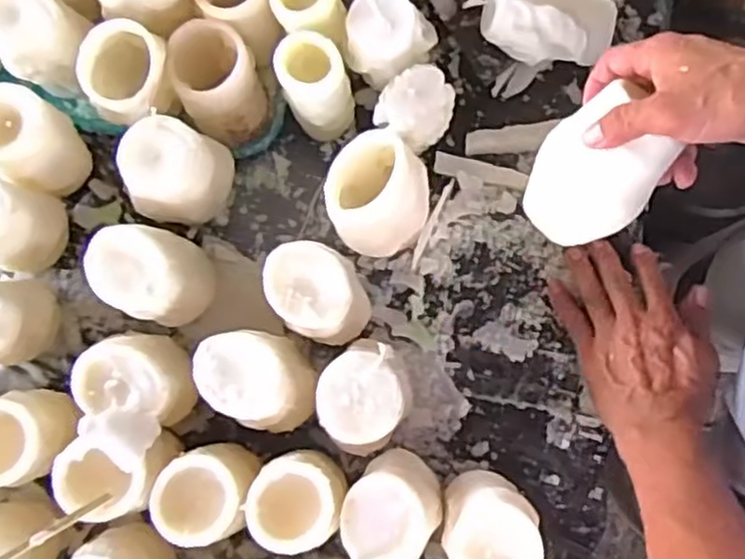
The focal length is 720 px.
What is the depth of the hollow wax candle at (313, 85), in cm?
60.4
